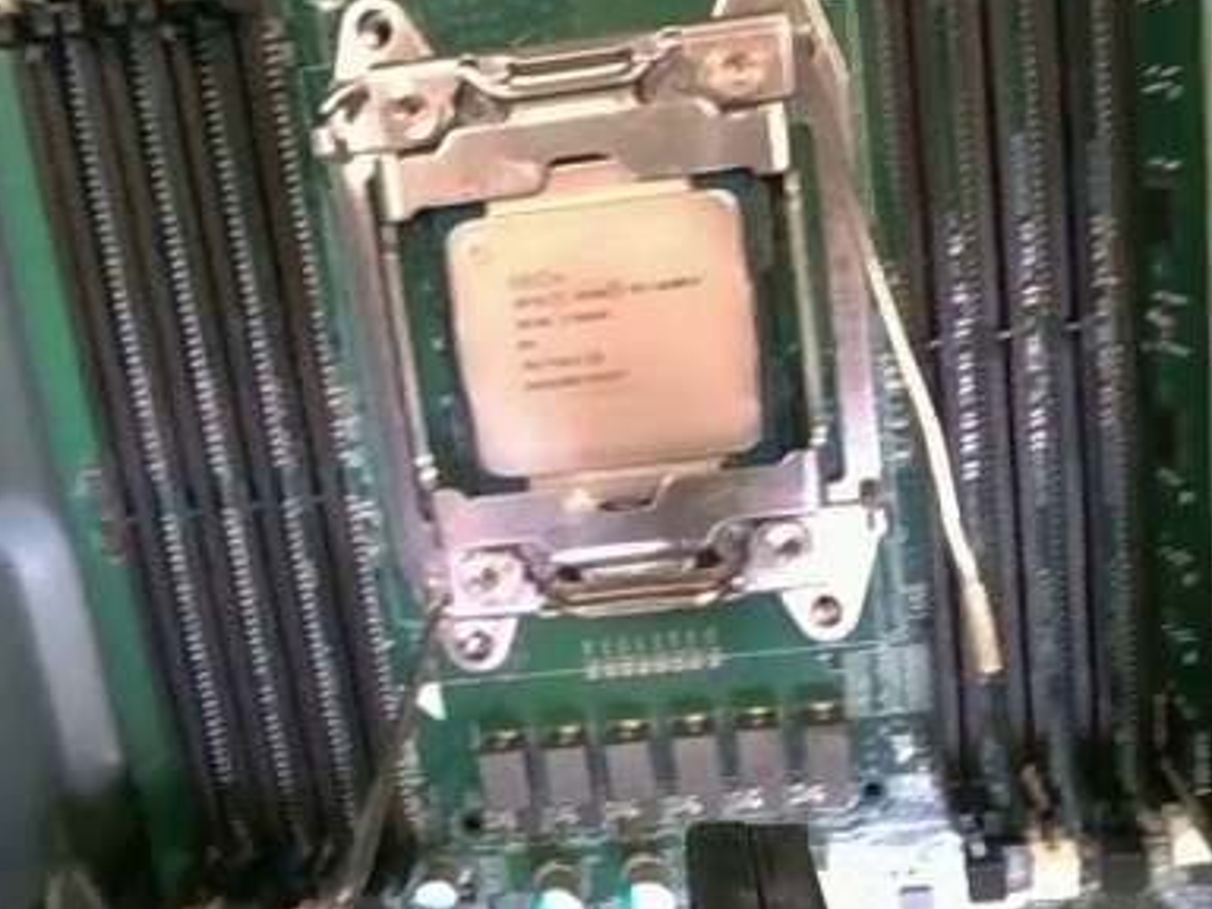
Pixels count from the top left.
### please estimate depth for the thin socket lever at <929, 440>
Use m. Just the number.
0.187

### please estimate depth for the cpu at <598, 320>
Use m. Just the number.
0.179

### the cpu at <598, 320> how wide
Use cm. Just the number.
4.4

